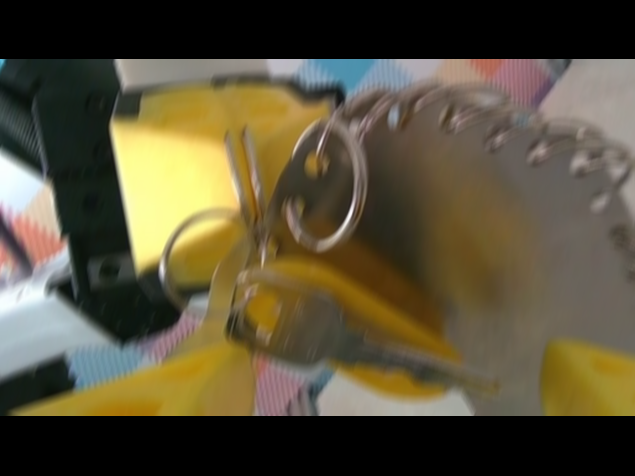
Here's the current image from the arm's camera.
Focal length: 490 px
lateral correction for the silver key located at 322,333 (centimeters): 1.4 left
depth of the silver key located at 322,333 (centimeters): 9.4
